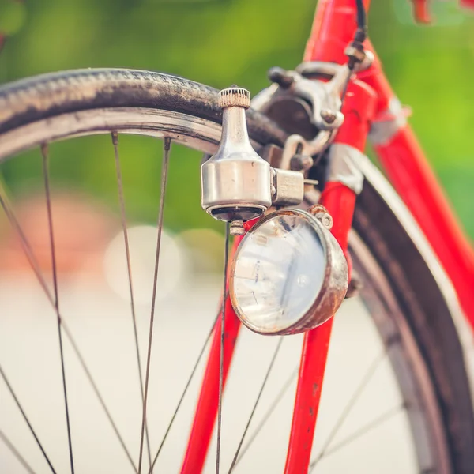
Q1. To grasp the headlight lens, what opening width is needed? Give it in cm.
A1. 8.1 cm

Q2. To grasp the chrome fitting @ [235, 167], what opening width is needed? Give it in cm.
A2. 4.2 cm

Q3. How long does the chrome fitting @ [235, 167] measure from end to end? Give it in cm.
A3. 8.2 cm

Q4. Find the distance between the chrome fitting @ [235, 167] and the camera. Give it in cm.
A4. 61.3 cm

